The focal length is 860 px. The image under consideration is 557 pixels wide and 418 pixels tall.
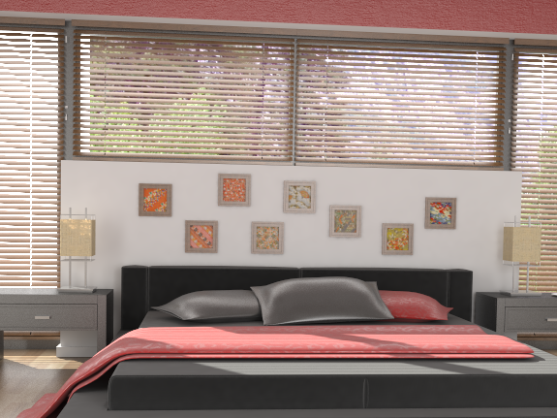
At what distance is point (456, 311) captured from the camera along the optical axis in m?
5.29

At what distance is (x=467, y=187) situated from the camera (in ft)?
18.0

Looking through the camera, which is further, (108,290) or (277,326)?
(108,290)

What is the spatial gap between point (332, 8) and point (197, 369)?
3.06 meters

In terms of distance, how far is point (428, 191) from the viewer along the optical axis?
547 centimetres

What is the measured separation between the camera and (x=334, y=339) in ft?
11.9

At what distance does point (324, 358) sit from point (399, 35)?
2.92m

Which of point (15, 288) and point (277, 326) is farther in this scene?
point (15, 288)

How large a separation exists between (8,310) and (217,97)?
6.21 feet

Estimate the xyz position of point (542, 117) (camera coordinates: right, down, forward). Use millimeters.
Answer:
(1794, -616, 5832)

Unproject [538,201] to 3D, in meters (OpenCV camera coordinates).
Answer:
(1.77, -0.05, 5.82)

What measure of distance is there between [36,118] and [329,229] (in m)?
1.99

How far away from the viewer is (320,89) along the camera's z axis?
18.7ft

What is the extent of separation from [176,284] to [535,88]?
110 inches

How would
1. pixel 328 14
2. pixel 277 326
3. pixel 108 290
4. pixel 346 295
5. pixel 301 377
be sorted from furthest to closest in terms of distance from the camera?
pixel 328 14 > pixel 108 290 > pixel 346 295 > pixel 277 326 > pixel 301 377

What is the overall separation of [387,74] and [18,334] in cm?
295

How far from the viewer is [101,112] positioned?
5.62 meters

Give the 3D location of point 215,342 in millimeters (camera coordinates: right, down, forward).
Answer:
(-257, 545, 3483)

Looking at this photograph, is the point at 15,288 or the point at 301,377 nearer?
the point at 301,377

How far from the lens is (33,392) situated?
13.8ft

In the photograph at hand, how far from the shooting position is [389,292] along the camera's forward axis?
490cm

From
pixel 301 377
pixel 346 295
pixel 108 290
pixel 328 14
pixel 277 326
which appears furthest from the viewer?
pixel 328 14

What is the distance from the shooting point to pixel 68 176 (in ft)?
17.3
